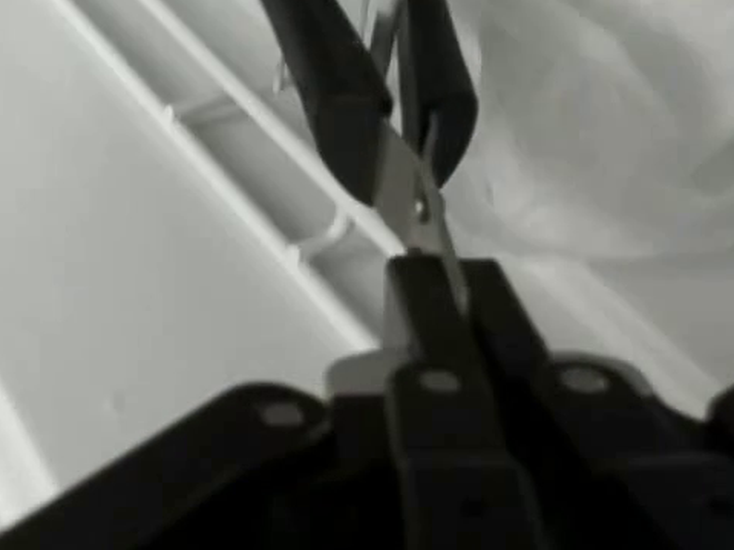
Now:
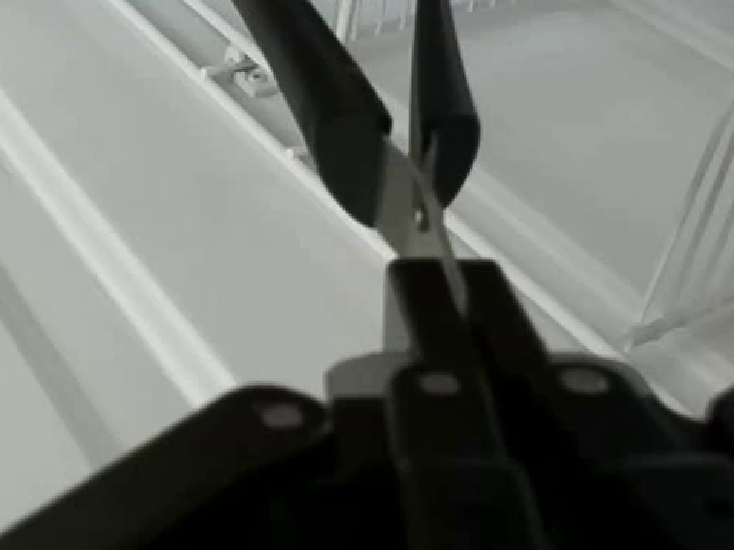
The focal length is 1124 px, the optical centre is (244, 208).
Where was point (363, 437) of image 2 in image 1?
on the gripper
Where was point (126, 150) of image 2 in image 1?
out of view
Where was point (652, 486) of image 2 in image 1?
on the gripper
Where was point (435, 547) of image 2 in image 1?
on the gripper
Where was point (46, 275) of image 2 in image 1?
out of view
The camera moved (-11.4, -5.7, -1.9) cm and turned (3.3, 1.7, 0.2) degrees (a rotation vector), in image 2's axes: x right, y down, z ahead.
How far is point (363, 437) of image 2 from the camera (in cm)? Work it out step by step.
Same point in image 1: it moves with the camera, so can't triangulate
Estimated depth ≈ 12.4 cm
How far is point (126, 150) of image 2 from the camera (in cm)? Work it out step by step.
Same point in image 1: out of view, so can't triangulate
Estimated depth ≈ 41.2 cm
